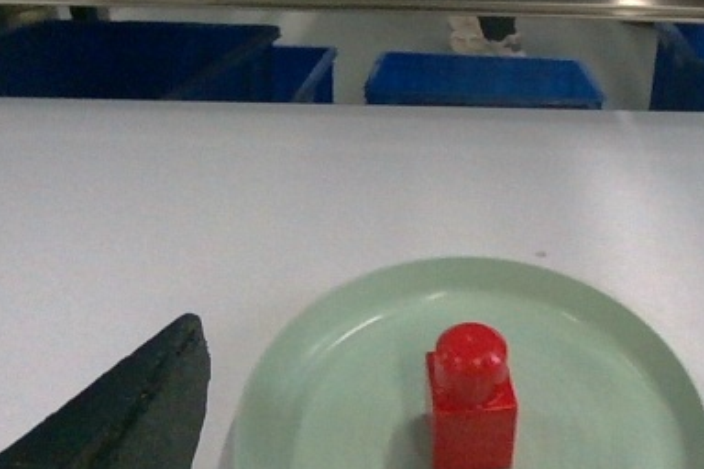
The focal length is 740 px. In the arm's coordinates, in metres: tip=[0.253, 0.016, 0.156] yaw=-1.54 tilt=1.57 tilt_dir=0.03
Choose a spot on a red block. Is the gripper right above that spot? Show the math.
Red block: at (470, 402)
Going straight down, the gripper lands: below the image
Gap right in the image ≈ -0.001 m
Gap up in the image ≈ 0.112 m
Image right, in the arm's axes = (cos(yaw), sin(yaw)) = (cos(-1.54), sin(-1.54)) = (0.031, -1.000)
Image up, in the arm's axes = (-sin(yaw), cos(yaw)) = (1.000, 0.031)
Move = gap right × image right + gap up × image up = -0.001 × (0.031, -1.000) + 0.112 × (1.000, 0.031) = (0.112, 0.004) m
New position = tip + move = (0.253, 0.016) + (0.112, 0.004) = (0.365, 0.020) m
Length of the move = √(0.112² + 0.004²) = 0.112 m
Lined up (within 0.02 m)? 0.112 ≥ 0.02, so no
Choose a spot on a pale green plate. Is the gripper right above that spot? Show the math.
Pale green plate: at (616, 457)
Going straight down, the gripper lands: below the image
Gap right in the image ≈ 0.059 m
Gap up in the image ≈ 0.119 m
Image right, in the arm's axes = (cos(yaw), sin(yaw)) = (cos(-1.54), sin(-1.54)) = (0.031, -1.000)
Image up, in the arm's axes = (-sin(yaw), cos(yaw)) = (1.000, 0.031)
Move = gap right × image right + gap up × image up = 0.059 × (0.031, -1.000) + 0.119 × (1.000, 0.031) = (0.121, -0.055) m
New position = tip + move = (0.253, 0.016) + (0.121, -0.055) = (0.374, -0.039) m
Length of the move = √(0.121² + (-0.055)²) = 0.133 m
Lined up (within 0.02 m)? 0.133 ≥ 0.02, so no
